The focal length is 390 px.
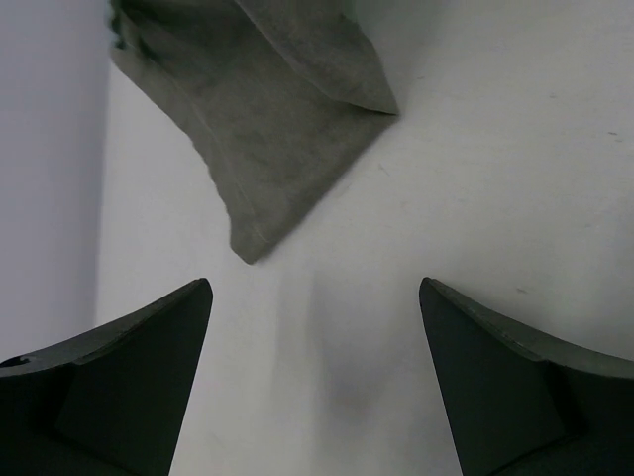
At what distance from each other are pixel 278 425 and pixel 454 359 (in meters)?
0.142

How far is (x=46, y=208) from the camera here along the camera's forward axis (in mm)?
452

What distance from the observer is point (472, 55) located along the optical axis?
13.3 cm

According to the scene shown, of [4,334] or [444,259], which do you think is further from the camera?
[4,334]

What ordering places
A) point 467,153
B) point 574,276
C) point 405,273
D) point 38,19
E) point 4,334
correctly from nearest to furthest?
point 574,276 < point 467,153 < point 405,273 < point 38,19 < point 4,334

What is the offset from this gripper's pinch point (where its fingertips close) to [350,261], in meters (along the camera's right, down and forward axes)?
(0.016, -0.009, 0.030)

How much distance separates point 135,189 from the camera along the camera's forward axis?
38.3cm

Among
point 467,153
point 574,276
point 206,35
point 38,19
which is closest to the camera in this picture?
point 574,276

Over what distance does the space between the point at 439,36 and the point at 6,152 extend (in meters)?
0.471

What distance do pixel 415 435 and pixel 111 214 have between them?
0.417 metres

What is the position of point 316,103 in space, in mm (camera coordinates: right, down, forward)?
(-1, -65, 179)

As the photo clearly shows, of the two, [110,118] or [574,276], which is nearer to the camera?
[574,276]

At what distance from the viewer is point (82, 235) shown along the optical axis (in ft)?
1.595

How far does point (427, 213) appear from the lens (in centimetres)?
14.9

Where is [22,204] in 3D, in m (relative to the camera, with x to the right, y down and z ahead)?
(-0.338, -0.045, 0.437)

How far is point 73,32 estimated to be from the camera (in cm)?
42.7

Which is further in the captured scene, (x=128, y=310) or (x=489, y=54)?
(x=128, y=310)

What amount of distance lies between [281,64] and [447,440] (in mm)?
183

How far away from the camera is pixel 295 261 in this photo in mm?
207

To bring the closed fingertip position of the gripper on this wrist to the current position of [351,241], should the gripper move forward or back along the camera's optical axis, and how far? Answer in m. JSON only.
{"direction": "forward", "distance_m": 0.029}

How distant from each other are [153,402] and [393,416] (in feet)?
0.340

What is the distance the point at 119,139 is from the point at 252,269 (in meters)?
0.283

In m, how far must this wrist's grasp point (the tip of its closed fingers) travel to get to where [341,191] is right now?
0.054

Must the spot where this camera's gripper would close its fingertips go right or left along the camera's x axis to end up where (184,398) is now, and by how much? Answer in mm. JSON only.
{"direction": "left", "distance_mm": 41}

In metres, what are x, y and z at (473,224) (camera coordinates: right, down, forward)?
(0.054, -0.007, 0.136)

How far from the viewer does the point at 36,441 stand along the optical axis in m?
0.061

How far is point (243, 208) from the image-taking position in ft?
0.735
